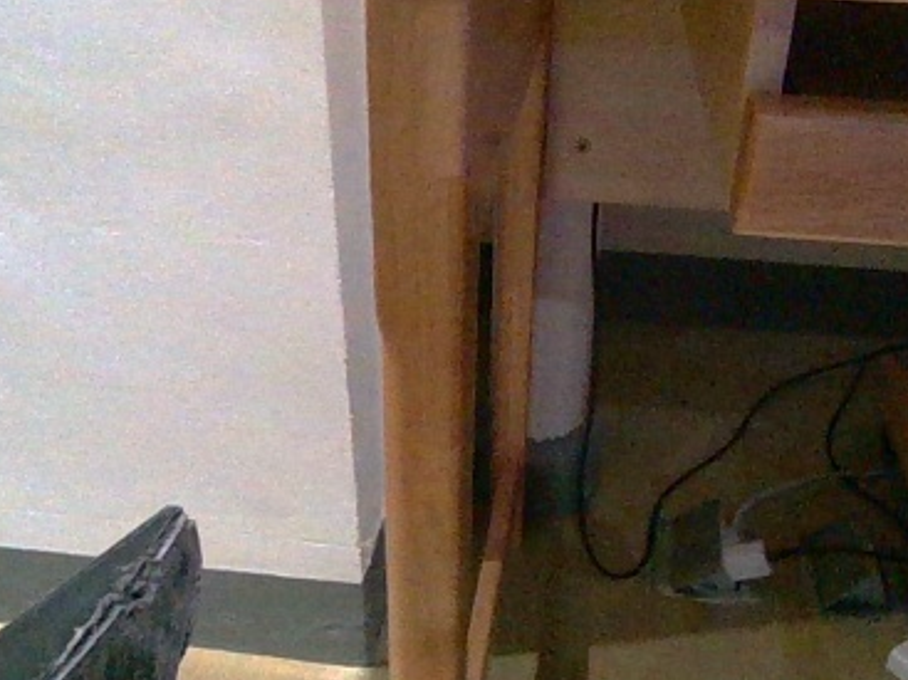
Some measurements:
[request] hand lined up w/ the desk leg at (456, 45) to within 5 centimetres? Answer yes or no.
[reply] Yes.
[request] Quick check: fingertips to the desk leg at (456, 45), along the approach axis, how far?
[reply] 26.5 centimetres.
